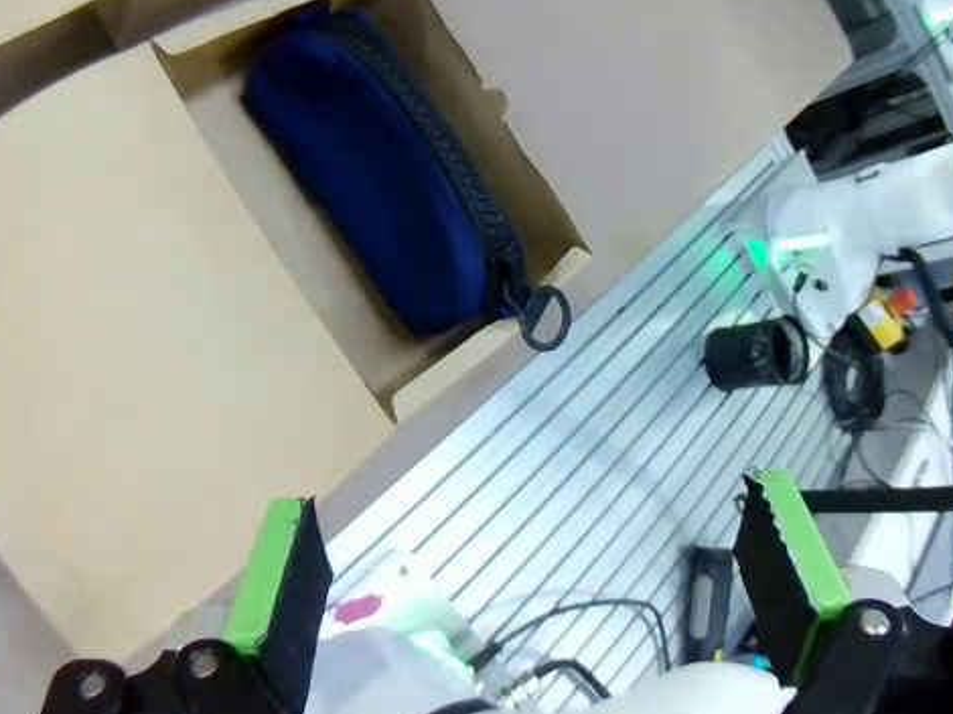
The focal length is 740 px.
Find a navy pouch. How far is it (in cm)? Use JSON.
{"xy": [339, 104], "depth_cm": 42.2}
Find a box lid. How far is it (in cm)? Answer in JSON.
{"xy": [114, 372], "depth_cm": 30.9}
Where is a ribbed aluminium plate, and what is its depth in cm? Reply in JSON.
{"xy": [572, 489], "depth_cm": 72.9}
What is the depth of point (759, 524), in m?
0.131
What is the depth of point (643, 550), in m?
0.769
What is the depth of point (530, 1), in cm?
60.0
